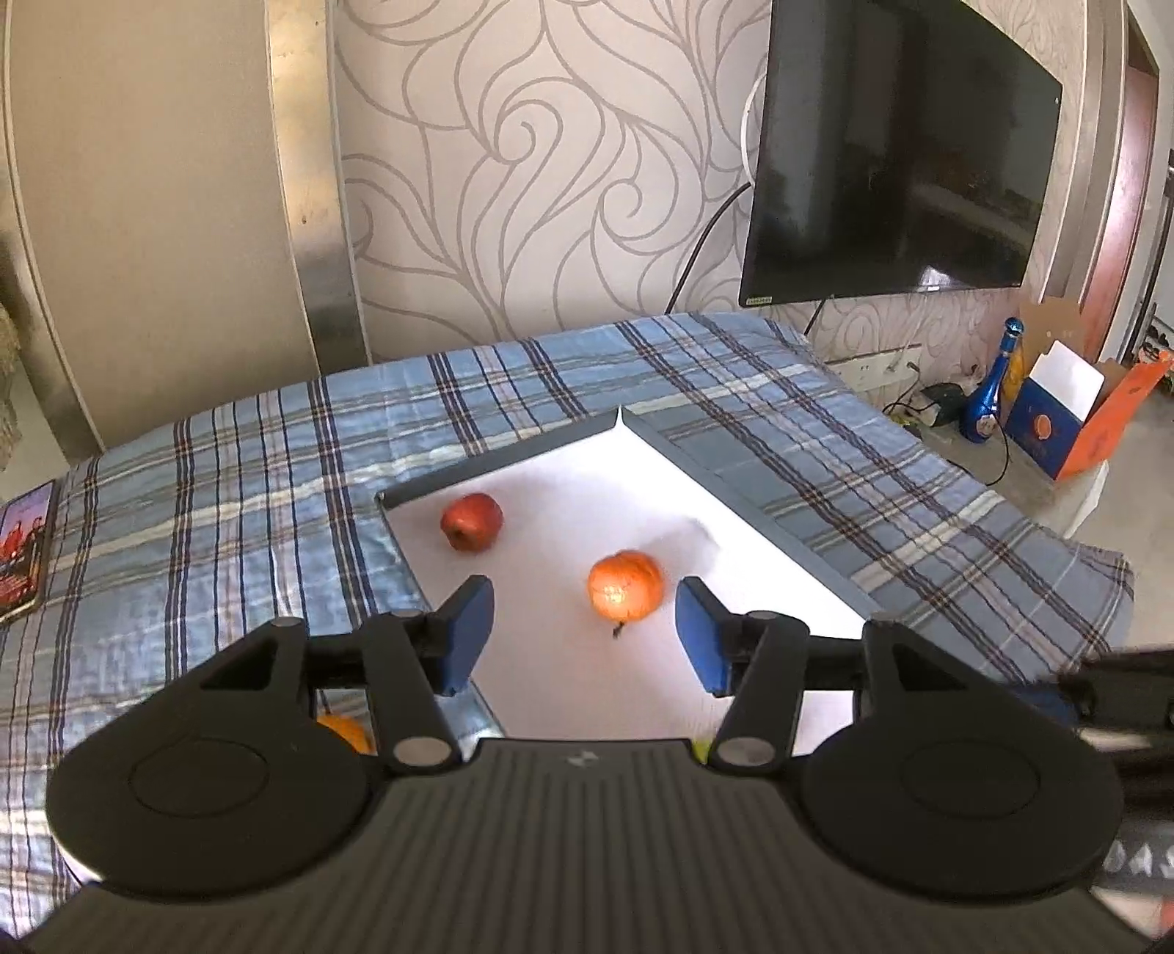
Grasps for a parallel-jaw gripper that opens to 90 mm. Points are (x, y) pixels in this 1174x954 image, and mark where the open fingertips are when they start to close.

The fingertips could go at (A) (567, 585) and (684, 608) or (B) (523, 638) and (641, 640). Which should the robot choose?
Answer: A

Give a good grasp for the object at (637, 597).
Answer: [[569, 595], [679, 605]]

